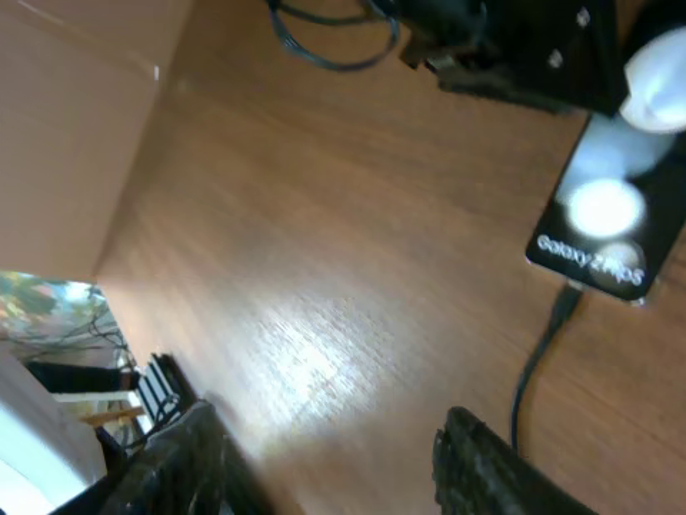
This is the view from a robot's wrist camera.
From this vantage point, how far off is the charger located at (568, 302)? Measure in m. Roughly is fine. 0.27
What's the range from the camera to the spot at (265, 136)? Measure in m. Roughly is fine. 0.53
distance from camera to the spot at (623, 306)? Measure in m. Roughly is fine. 0.25
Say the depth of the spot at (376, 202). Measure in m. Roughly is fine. 0.39
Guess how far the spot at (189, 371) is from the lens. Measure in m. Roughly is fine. 0.55
